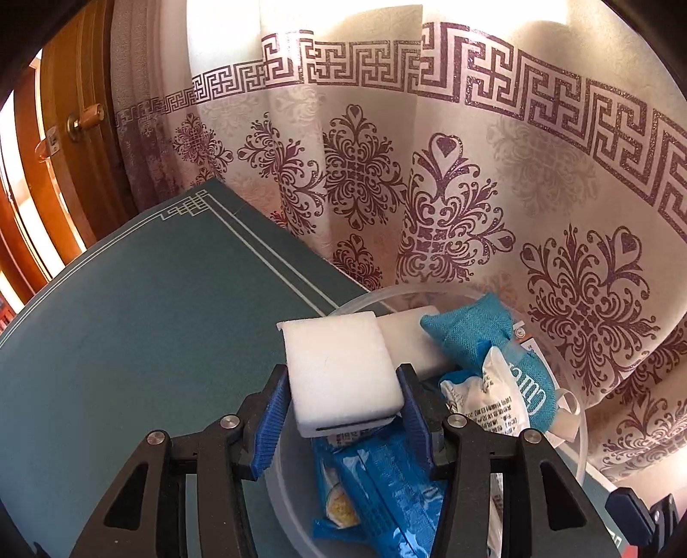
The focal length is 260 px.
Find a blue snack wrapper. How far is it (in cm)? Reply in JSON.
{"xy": [397, 502], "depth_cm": 9.0}
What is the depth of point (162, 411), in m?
0.150
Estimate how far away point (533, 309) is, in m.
0.178
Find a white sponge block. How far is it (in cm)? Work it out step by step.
Position in the image: (342, 372)
Endpoints: (290, 382), (391, 362)
Size in the image = √((391 − 290)² + (382 − 362)²) = 103 px
True size ≈ 4.3 cm
Depth = focal length × true size ÷ size in the image = 260 × 4.3 ÷ 103 = 10.9 cm
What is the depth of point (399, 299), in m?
0.196
